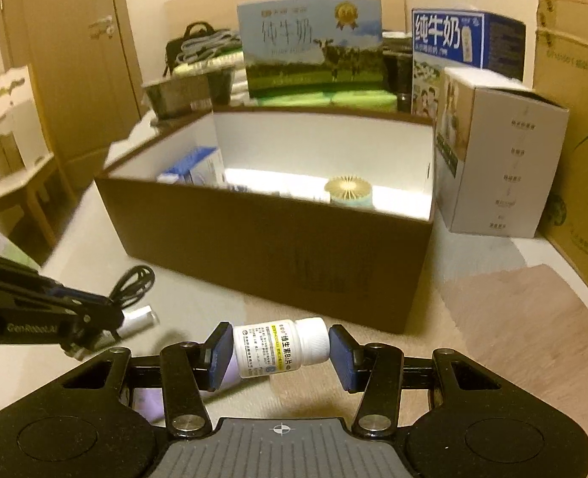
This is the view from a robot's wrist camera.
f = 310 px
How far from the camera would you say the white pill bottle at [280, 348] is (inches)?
4.8 inches.
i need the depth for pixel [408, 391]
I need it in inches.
8.3 inches.
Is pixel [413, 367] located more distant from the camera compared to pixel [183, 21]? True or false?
False.
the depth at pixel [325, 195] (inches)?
14.6 inches.
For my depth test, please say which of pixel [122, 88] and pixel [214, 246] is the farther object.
Pixel [122, 88].
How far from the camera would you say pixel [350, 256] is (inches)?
8.8 inches.
